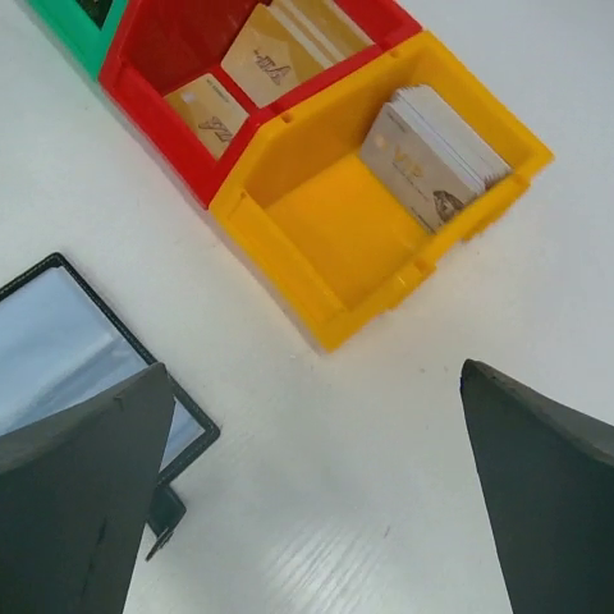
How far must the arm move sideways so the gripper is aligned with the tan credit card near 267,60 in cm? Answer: 3.9 cm to the left
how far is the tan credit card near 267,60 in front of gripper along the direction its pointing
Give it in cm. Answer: 29.2 cm
